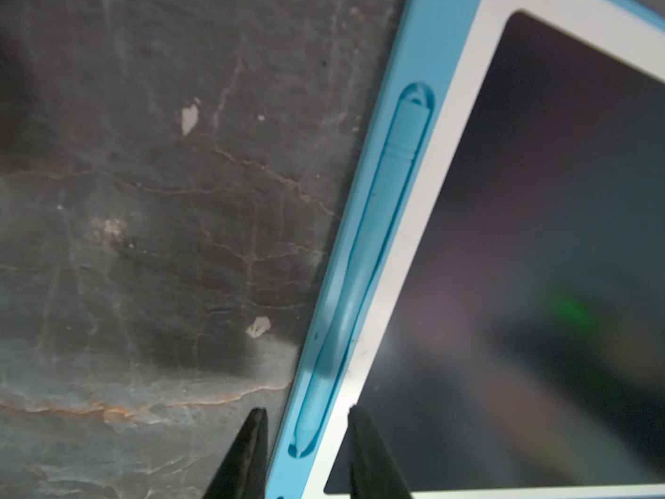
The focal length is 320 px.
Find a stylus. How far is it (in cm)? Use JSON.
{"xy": [416, 101], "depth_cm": 8.1}
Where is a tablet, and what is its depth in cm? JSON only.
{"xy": [532, 324], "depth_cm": 11.7}
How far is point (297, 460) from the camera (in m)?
0.124
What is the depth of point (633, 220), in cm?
10.6
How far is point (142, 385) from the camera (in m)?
0.101
